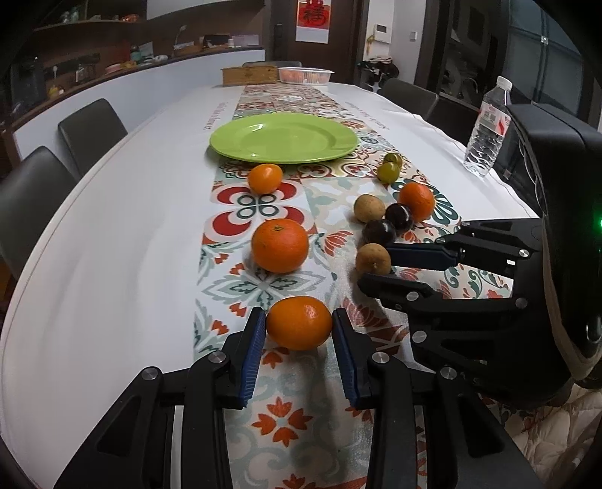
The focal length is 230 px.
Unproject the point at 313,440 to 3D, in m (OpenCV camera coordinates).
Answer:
(0.008, 0.100, 0.096)

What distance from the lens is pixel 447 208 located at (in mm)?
245

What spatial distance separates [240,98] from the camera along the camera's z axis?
592 mm

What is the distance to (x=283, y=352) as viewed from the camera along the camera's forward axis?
0.131m

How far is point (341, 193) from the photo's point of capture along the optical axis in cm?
24.1

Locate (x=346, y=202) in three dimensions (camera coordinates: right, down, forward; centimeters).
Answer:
(5.0, -5.5, 23.1)

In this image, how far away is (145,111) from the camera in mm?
1108

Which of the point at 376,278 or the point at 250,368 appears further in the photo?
the point at 376,278

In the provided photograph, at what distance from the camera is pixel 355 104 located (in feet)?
1.962

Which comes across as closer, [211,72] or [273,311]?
[273,311]

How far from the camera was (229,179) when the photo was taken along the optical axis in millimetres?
251

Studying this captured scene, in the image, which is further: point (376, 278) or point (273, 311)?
point (376, 278)

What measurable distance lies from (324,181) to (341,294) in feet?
0.481

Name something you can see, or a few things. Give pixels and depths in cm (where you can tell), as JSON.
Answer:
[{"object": "green plate", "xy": [282, 137], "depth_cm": 32.9}, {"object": "water bottle", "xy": [487, 128]}, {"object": "small orange", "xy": [299, 325], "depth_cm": 10.5}]

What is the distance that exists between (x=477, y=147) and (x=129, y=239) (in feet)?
1.845

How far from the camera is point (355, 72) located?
5.892 ft

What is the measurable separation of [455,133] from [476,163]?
2181mm

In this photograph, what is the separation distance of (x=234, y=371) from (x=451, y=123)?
2.596 metres
